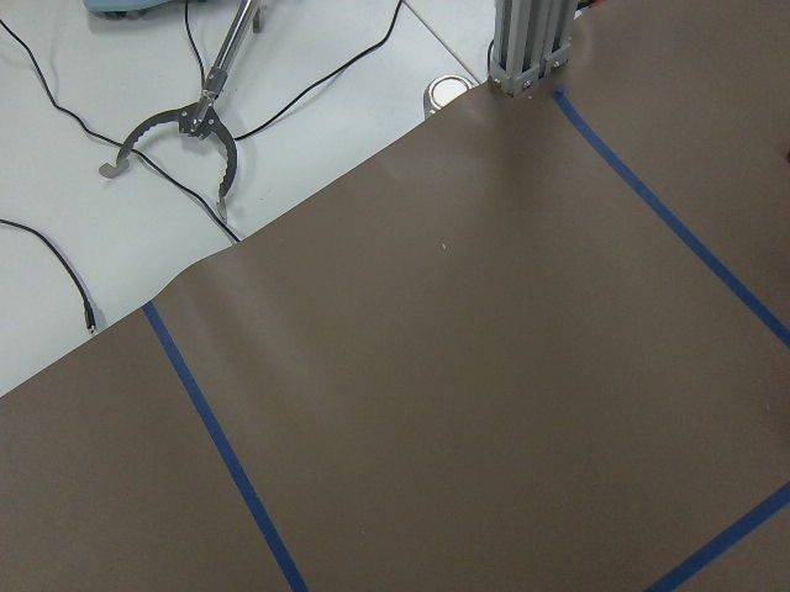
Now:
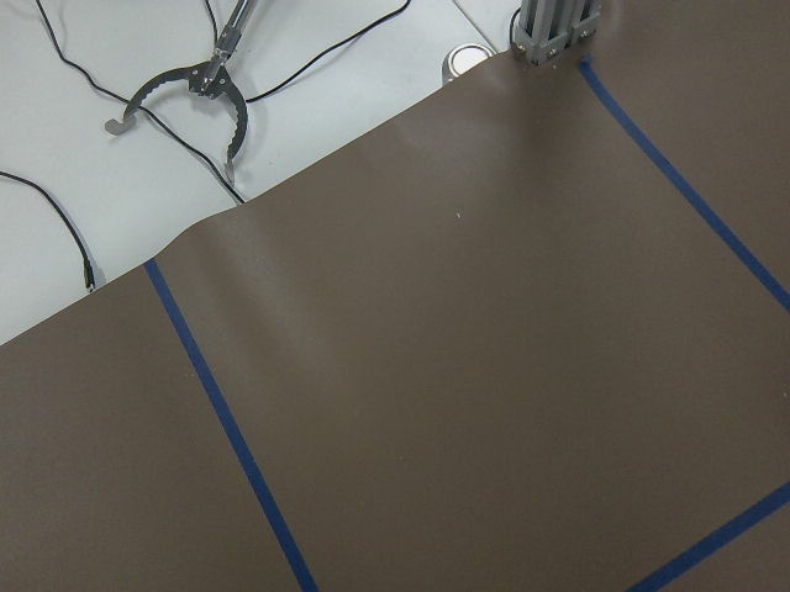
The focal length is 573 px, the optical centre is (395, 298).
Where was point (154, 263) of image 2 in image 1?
[152, 306]
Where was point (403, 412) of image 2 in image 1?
[398, 441]
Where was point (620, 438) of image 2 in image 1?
[610, 457]
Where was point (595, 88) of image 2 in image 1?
[570, 116]
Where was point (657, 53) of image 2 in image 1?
[628, 80]
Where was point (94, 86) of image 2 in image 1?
[87, 131]
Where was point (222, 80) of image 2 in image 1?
[211, 121]
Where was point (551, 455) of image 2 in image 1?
[544, 477]
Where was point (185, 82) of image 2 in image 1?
[175, 123]
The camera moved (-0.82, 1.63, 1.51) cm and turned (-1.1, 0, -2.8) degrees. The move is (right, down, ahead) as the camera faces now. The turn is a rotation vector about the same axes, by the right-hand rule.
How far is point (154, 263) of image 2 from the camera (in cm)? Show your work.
Match in image 1: (152, 306)
Lens distortion: small
Corrected for the turn = (152, 306) rotated by (1.1, 0, 2.8) degrees = (152, 283)
Shift in y = 283 - 263 = 20 px
Pixels from centre = 283 - 298 = -15 px
Depth = (focal length × move down - pixels from centre × move ahead) / shift = (573 × 1.63 - (-15) × 1.51) / 20 = (933.99 - (-22.65)) / 20 = 956.64 / 20 = 47.8 cm
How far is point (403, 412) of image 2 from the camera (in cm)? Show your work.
Match in image 1: (398, 441)
Lens distortion: small
Corrected for the turn = (398, 441) rotated by (1.1, 0, 2.8) degrees = (391, 429)
Shift in y = 429 - 412 = 17 px
Pixels from centre = 429 - 298 = 131 px
Depth = (focal length × move down - pixels from centre × move ahead) / shift = (573 × 1.63 - 131 × 1.51) / 17 = (933.99 - 197.81) / 17 = 736.18 / 17 = 43.3 cm
